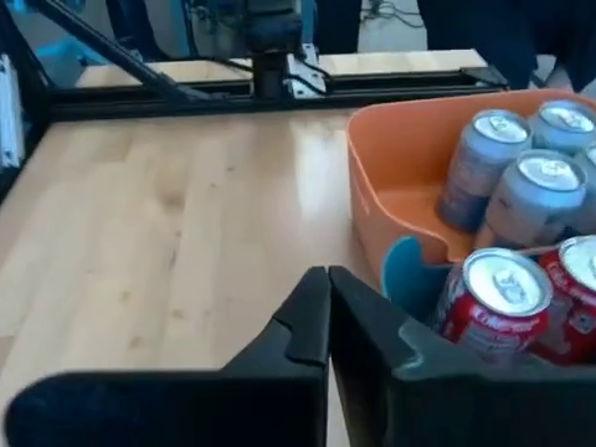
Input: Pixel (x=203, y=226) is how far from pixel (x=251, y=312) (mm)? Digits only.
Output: 133
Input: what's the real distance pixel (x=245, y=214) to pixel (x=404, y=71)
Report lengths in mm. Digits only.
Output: 446
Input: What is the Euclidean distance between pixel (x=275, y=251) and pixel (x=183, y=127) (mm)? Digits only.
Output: 290
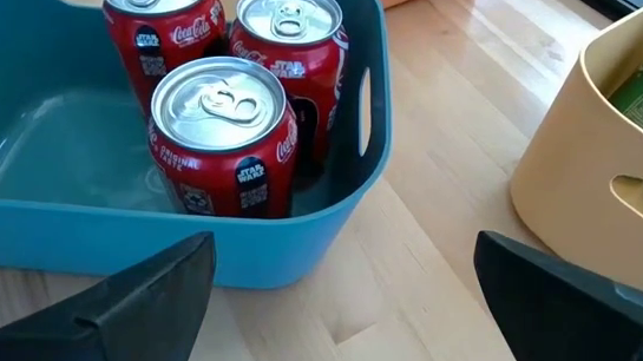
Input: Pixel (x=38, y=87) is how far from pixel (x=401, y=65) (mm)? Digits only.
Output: 311
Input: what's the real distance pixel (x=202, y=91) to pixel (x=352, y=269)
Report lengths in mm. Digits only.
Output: 150
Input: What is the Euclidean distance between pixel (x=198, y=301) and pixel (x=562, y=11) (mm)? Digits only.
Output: 542
